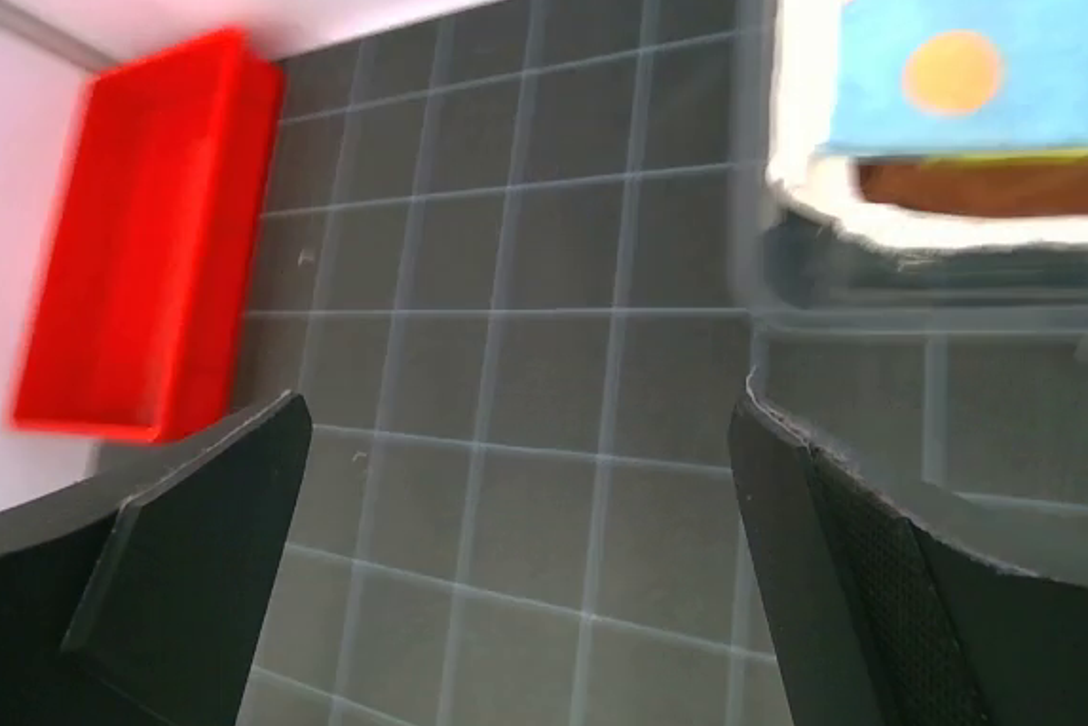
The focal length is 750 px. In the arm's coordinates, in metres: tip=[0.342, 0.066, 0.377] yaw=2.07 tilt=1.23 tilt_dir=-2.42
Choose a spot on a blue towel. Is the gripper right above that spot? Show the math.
Blue towel: at (988, 33)
Going straight down, the gripper lands at: (831, 499)
Gap right in the image ~ 0.117 m
Gap up in the image ~ 0.232 m
Image right, in the arm's axes = (cos(yaw), sin(yaw)) = (cos(2.07), sin(2.07)) = (-0.479, 0.878)
Image up, in the arm's axes = (-sin(yaw), cos(yaw)) = (-0.878, -0.479)
Move = gap right * image right + gap up * image up = 0.117 * (-0.479, 0.878) + 0.232 * (-0.878, -0.479) = (-0.260, -0.008) m
Target = tip + move = (0.342, 0.066) + (-0.260, -0.008) = (0.082, 0.058) m
Length of the move = sqrt((-0.260)**2 + (-0.008)**2) = 0.260 m
Lined up (within 0.02 m)? 0.260 >= 0.02, so no
